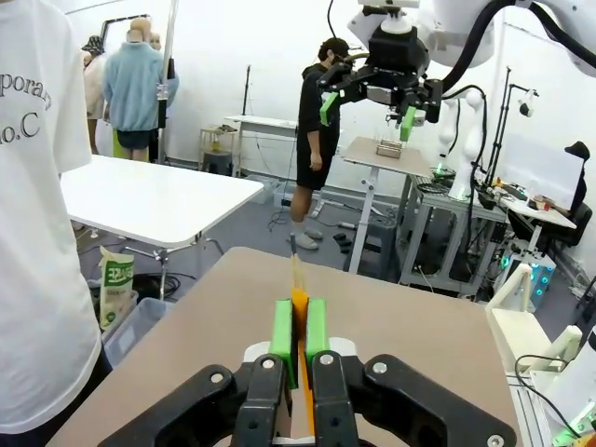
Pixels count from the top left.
Camera distance of the point at (90, 258) in feet? Number only.
=> 6.7
Out of the point at (191, 235) and the point at (117, 356), which one is the farther away?
=> point at (117, 356)
how far away is the point at (275, 32) from the camera in this shot
Use feet. Number only.
=> 10.7
Is the point at (190, 33) set back farther from the camera than the point at (269, 237)?
=> Yes
Camera distance of the point at (239, 201) in feet? Number only.
=> 3.5
Between the point at (190, 33) and the point at (269, 237), how far is it in feet? Number only.
=> 8.9
